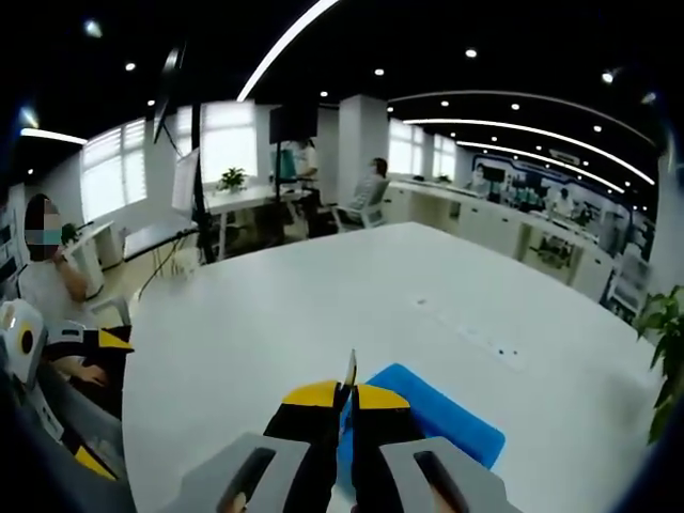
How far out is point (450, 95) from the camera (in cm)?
286.3

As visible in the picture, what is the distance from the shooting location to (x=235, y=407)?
229 millimetres

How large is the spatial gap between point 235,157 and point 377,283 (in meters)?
4.603

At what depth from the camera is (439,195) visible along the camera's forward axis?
2828mm

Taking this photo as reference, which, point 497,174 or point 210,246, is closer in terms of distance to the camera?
point 210,246

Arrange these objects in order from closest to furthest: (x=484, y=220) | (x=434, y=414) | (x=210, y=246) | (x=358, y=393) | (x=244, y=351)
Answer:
(x=358, y=393), (x=434, y=414), (x=244, y=351), (x=210, y=246), (x=484, y=220)

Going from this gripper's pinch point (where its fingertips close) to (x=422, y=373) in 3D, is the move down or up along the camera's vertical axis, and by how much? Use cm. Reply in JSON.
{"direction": "down", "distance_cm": 8.5}

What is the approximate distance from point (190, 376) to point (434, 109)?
5748 millimetres

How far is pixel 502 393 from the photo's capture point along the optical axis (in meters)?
0.239

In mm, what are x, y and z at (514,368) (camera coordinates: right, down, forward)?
(286, 161, 278)

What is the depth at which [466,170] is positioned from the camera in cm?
537.0

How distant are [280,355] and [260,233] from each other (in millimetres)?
2490

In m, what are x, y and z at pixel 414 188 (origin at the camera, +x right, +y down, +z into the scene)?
(1.035, -1.276, 3.136)

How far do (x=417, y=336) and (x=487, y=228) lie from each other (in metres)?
2.425

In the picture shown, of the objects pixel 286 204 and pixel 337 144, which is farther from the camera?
pixel 337 144

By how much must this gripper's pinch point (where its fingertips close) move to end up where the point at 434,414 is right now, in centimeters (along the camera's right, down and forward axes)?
(9.9, 10.1, 8.4)

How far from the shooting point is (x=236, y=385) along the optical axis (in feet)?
0.861

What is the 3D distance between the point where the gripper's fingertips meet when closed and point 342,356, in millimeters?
213

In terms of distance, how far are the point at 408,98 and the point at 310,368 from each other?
15.785 ft

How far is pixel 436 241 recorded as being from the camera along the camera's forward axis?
2.739ft

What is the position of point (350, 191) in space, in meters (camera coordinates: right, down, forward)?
(0.089, -1.628, 4.326)

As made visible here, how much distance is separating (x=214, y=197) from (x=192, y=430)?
113.09 inches

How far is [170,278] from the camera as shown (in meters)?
0.518

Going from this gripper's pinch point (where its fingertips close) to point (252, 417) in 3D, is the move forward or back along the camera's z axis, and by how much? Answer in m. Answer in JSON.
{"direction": "forward", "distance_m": 0.096}

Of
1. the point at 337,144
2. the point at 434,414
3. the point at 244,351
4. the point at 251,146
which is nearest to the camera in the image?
the point at 434,414

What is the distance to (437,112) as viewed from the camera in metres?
3.899

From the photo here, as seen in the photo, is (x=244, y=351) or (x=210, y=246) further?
(x=210, y=246)
